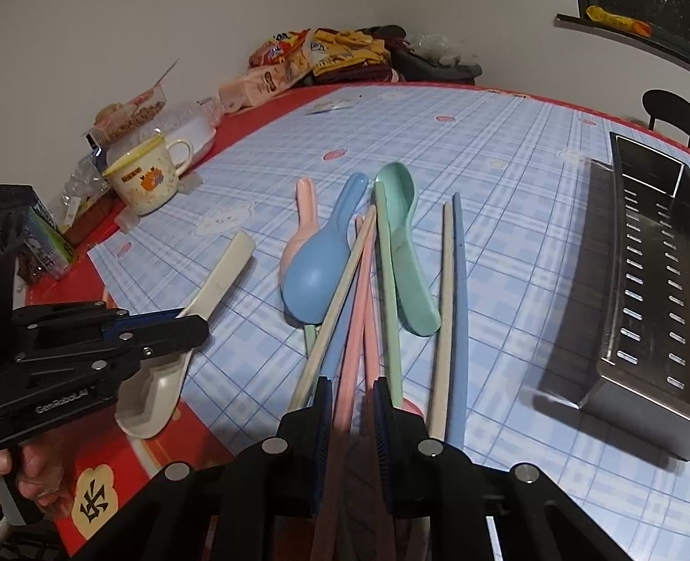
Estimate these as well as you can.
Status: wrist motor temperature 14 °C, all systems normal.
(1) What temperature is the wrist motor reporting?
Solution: The wrist motor is reporting 14 °C.
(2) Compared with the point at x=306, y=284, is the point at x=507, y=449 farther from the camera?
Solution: no
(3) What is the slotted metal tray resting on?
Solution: The plaid-covered table
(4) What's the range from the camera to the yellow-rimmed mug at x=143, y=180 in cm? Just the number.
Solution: 33.3
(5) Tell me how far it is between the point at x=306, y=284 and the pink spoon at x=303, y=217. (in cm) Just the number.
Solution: 9.3
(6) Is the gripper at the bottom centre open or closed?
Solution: Open
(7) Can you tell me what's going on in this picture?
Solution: Black grippers are over a table with a blue plaid cover, where colourful spoons and chopsticks lie near a slotted metal tray, and the gripper on the left is holding a pale spoon.
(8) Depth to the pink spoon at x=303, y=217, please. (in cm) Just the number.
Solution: 24.7
